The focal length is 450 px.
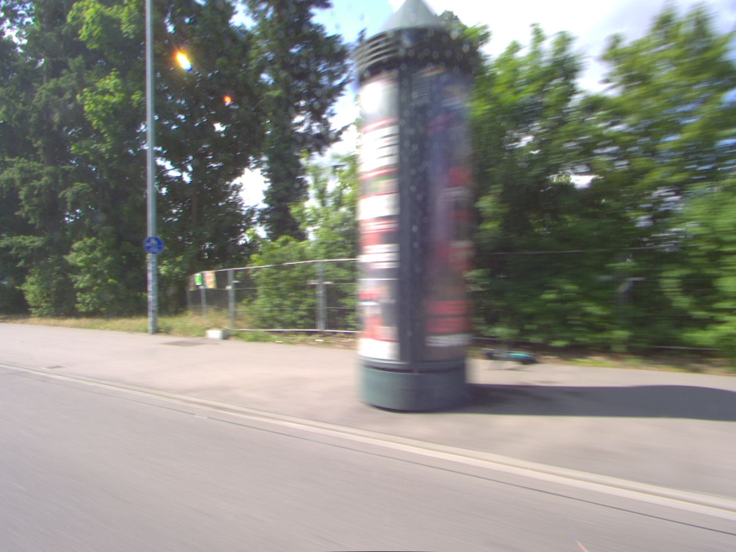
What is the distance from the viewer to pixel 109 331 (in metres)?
16.1

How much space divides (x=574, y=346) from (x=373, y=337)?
4980 millimetres

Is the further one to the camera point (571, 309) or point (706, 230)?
point (571, 309)

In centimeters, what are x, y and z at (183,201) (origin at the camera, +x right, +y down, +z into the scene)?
(-877, -340, 2176)

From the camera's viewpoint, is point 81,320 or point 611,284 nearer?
point 611,284

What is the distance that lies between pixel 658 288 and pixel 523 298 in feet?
7.90

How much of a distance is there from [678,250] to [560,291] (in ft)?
6.94

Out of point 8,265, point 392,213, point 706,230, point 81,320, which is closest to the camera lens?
point 392,213

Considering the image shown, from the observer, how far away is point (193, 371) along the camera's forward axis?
842 centimetres

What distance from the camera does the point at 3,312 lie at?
89.4ft

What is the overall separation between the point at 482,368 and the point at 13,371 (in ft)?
29.6

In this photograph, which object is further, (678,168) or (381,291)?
(678,168)

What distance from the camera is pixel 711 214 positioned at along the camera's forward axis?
26.3 ft

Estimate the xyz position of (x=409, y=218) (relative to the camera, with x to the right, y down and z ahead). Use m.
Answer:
(0.50, -0.65, 5.34)

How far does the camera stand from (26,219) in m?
26.0

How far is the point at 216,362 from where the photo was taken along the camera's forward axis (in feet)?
31.0

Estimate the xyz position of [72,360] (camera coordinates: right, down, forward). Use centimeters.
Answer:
(-645, 178, 1000)

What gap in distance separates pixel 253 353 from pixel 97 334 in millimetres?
8174

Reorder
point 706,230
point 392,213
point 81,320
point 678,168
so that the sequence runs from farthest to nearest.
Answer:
point 81,320
point 678,168
point 706,230
point 392,213

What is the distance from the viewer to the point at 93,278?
19989 millimetres

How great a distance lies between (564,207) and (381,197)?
16.0 ft

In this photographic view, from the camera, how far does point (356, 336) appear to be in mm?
11543

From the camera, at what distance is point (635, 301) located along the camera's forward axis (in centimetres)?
972
